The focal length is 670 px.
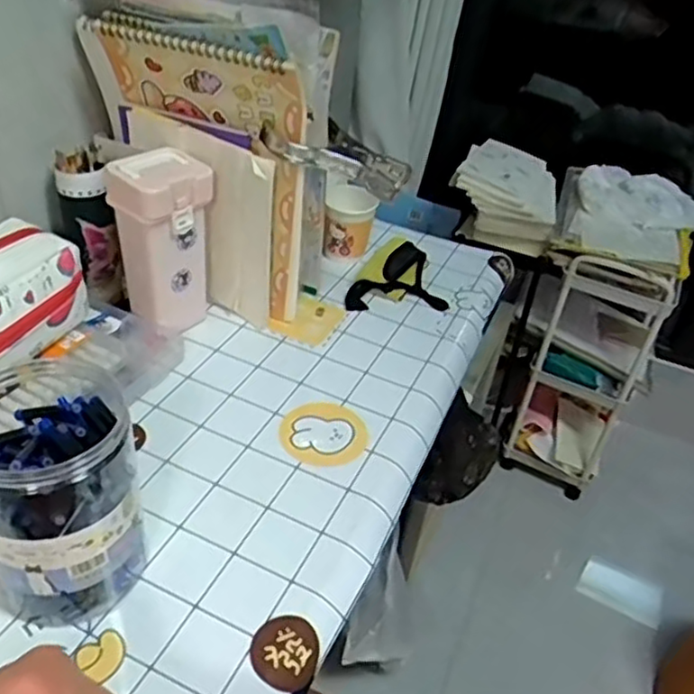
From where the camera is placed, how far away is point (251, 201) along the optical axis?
64.9cm

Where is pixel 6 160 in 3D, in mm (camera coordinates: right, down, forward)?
(-310, -169, 608)

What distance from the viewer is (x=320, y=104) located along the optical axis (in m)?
0.64

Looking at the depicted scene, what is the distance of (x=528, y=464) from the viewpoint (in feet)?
5.38

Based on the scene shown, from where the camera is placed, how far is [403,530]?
1.01m

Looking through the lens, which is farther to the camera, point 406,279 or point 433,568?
point 433,568

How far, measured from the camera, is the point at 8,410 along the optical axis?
529 millimetres

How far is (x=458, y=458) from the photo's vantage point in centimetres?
83.6

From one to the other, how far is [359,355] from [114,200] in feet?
0.94

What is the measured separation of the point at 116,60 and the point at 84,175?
0.11 metres

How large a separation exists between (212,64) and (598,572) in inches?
59.64

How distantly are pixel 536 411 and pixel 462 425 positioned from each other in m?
0.85

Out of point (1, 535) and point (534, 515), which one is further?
point (534, 515)

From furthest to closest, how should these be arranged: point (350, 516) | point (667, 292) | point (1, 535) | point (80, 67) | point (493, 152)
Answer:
point (493, 152), point (667, 292), point (80, 67), point (350, 516), point (1, 535)

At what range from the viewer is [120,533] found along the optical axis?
1.388 ft

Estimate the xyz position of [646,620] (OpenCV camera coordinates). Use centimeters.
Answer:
(72.6, 66.3, 162.0)

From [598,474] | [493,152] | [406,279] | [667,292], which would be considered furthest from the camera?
[598,474]

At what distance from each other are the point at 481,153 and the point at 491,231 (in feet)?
0.61

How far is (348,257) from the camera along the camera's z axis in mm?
849

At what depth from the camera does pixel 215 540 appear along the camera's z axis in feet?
1.68

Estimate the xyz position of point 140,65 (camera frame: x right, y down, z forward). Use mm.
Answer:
(-189, -258, 612)

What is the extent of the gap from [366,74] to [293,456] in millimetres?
1089
